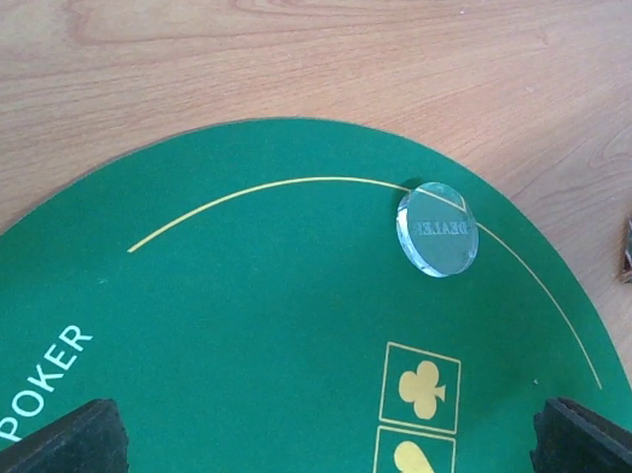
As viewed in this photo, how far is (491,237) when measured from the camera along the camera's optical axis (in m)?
0.328

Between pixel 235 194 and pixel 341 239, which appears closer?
pixel 235 194

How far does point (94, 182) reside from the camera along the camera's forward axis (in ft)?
0.695

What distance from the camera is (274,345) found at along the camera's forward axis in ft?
0.759

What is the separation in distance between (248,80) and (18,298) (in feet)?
0.527

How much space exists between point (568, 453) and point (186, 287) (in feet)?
0.571

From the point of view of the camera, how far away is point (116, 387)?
19.3cm

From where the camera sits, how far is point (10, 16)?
21.6 cm

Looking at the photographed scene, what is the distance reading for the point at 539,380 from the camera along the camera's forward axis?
12.36 inches

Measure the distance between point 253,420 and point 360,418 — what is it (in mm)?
60

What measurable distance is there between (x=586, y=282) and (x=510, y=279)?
0.094 meters

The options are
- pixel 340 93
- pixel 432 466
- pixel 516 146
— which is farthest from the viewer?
pixel 516 146

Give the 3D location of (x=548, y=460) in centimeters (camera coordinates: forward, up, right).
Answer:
(8.7, -4.3, 4.4)

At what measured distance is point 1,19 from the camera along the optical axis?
0.214 m

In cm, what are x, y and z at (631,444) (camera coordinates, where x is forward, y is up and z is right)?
(7.0, -3.2, 4.9)

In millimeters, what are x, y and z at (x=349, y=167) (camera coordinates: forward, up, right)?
(284, 41, 20)

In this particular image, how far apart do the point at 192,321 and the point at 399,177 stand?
0.158 metres

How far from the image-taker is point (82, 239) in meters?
0.203

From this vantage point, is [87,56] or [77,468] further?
[87,56]

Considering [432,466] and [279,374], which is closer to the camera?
[279,374]

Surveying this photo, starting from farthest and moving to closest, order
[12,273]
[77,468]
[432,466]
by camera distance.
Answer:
[432,466], [12,273], [77,468]

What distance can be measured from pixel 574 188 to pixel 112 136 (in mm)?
360

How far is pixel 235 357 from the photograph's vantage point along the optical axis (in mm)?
220
